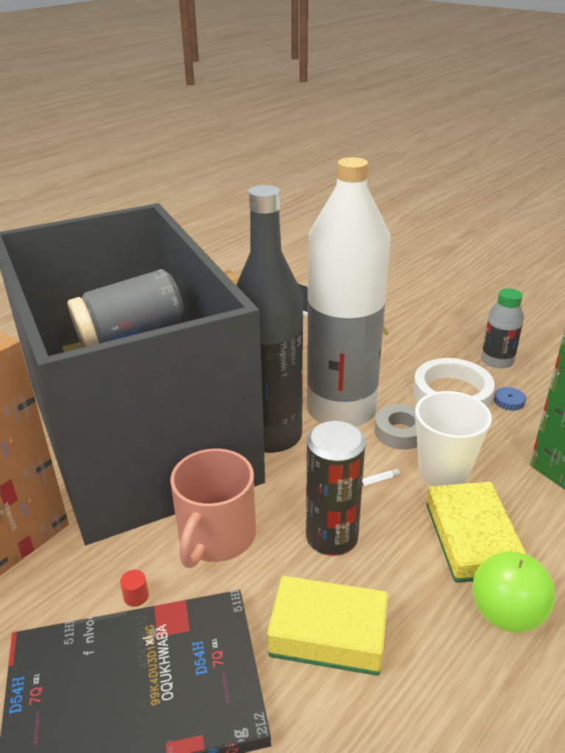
The cup at (x=446, y=450) has a depth from the camera of 717 millimetres.
The depth at the bottle at (x=503, y=329) is 912 millimetres.
The 3D distance between the surface at (x=449, y=498) and the can at (x=334, y=487) comes to 151 millimetres.
The range from the camera to the can at (x=334, y=487) is 626 millimetres.
The camera sees the surface at (x=338, y=349) at a depth of 781 millimetres.
In this image, the depth of the surface at (x=425, y=479) is roughly 766 millimetres.
